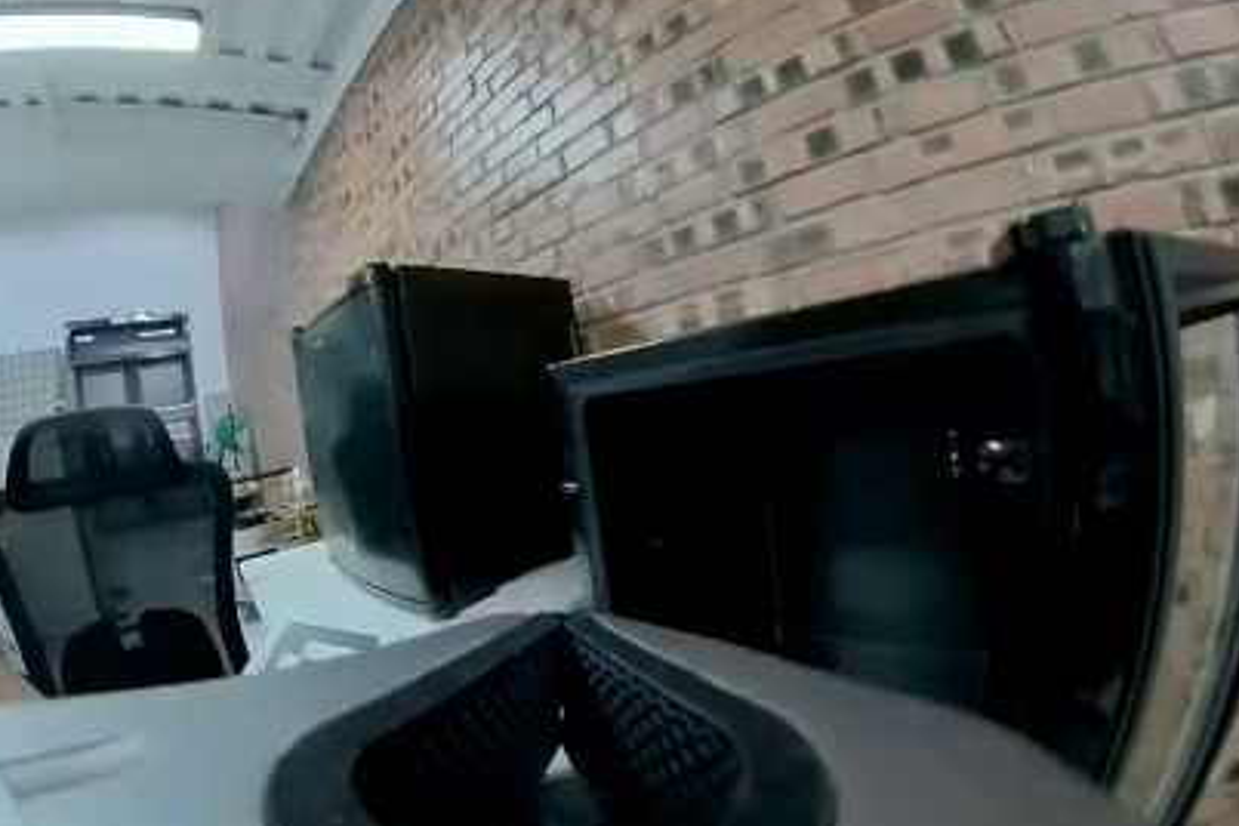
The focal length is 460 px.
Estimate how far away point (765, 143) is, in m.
0.565
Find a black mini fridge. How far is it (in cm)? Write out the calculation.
Location: (426, 420)
Edges: (436, 269), (436, 611)
Size in pixels = 611 - 269 = 342 px
Real size ≈ 45.2 cm
Depth = focal length * real size / size in pixels = 460 * 45.2 / 342 = 60.8 cm
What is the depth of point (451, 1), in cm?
104.5
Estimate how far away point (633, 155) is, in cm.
72.3
